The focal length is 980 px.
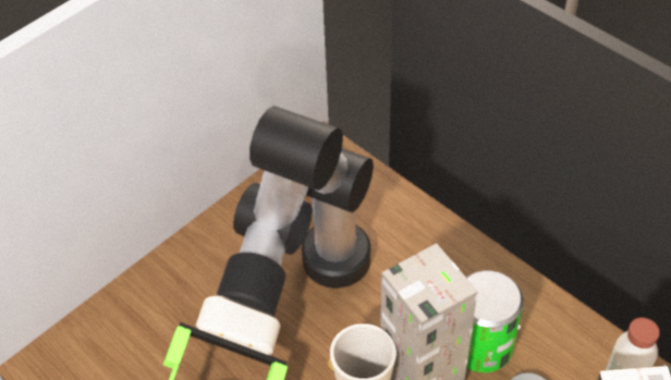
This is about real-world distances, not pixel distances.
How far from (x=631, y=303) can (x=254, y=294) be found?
62.3cm

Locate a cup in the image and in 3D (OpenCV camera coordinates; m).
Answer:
(363, 362), at (0.031, 0.195, 1.111)

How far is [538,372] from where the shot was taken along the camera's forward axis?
1.15 meters

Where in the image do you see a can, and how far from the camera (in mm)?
(493, 321), 1064 mm

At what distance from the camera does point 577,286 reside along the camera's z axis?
1.50 meters

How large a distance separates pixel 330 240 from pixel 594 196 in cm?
39.8

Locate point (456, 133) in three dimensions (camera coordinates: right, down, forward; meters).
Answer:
(0.184, -0.086, 1.490)

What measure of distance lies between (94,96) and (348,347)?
38.8 centimetres

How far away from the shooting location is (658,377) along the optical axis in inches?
37.82

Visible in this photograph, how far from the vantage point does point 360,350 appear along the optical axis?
1094 millimetres

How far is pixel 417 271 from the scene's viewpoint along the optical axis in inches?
39.09

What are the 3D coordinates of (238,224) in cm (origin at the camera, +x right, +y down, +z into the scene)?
(-11.5, 4.1, 116.0)

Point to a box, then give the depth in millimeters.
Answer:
(427,327), 969 millimeters

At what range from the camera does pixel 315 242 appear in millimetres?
1231

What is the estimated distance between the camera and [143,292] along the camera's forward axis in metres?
1.23

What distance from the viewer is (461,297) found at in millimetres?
972
